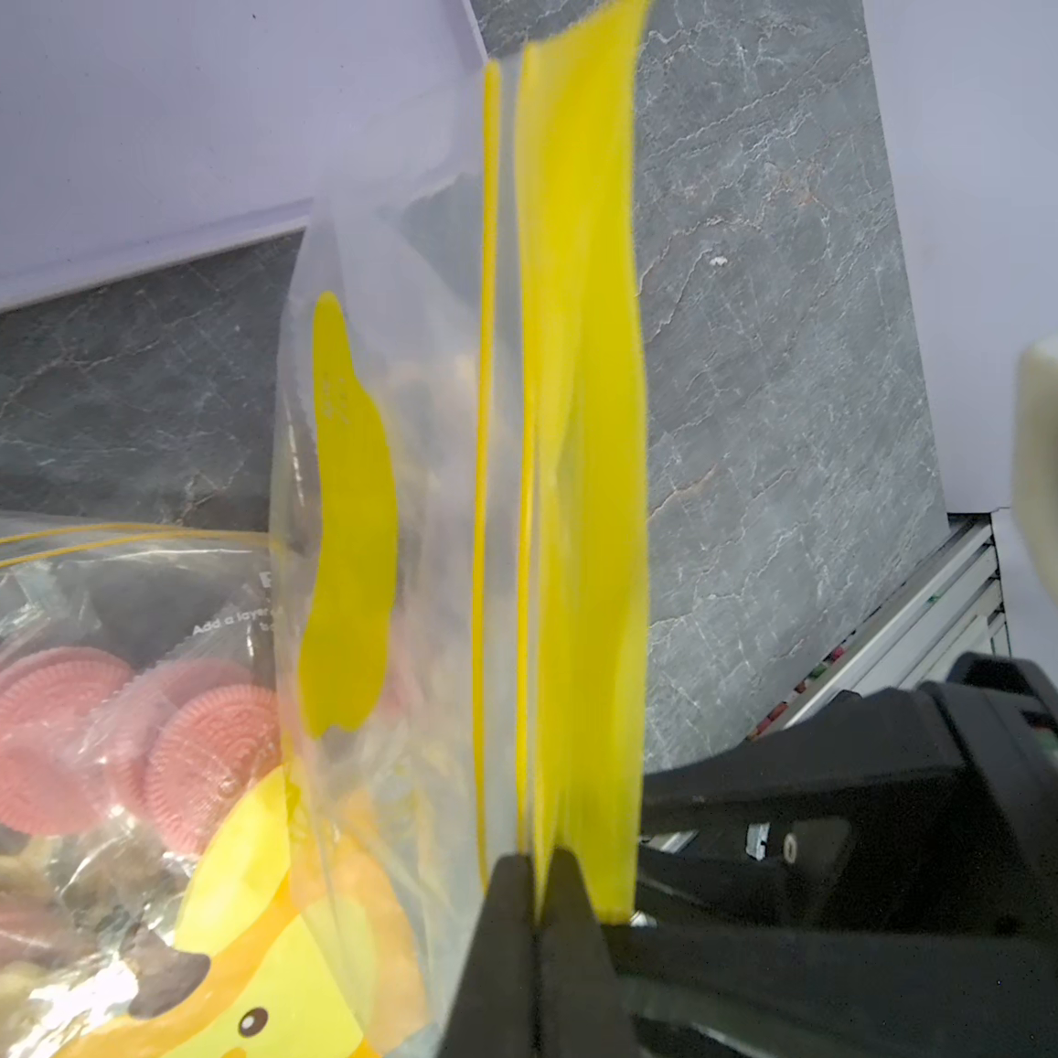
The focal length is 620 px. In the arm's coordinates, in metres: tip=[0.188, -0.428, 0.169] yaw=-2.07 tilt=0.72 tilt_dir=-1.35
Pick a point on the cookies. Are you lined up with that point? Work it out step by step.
Cookies: pixel (43, 732)
Spot straight below the gripper: (291, 689)
Gap right in the picture: about -0.067 m
Gap up in the picture: about 0.004 m
Picture right, in the arm's axes = (cos(yaw), sin(yaw)) = (cos(-2.07), sin(-2.07)) = (-0.479, -0.878)
Picture up, in the arm's axes = (-sin(yaw), cos(yaw)) = (0.878, -0.479)
Move = gap right * picture right + gap up * picture up = -0.067 * (-0.479, -0.878) + 0.004 * (0.878, -0.479) = (0.036, 0.057) m
New position = tip + move = (0.188, -0.428) + (0.036, 0.057) = (0.224, -0.371) m
Distance to move = sqrt(0.036^2 + 0.057^2) = 0.067 m
Lined up (within 0.02 m)? 0.067 >= 0.02, so no
